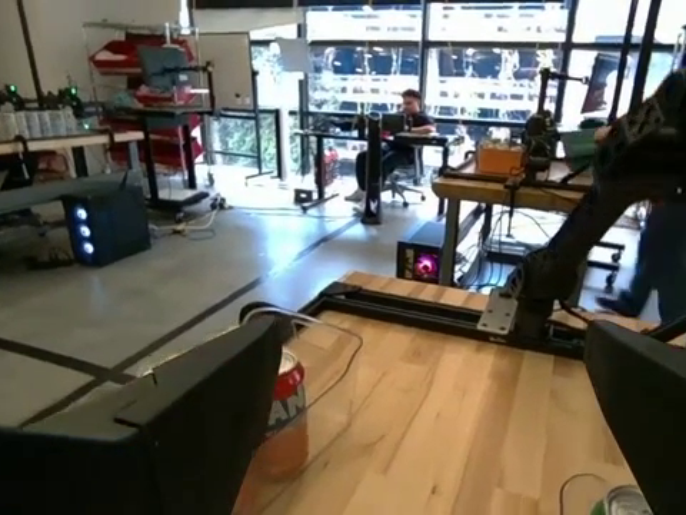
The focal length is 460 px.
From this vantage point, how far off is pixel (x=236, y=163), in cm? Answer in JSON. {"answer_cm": 507.6}
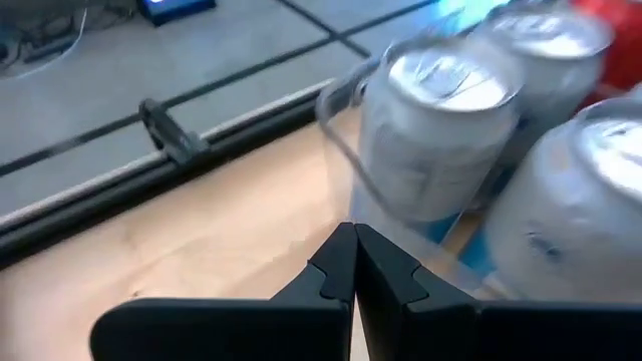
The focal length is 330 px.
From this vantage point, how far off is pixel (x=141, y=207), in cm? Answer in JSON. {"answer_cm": 24.2}
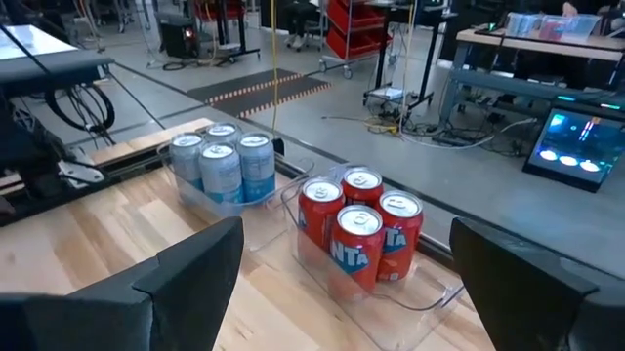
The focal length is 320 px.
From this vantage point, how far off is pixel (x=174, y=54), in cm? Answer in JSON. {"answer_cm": 501.8}
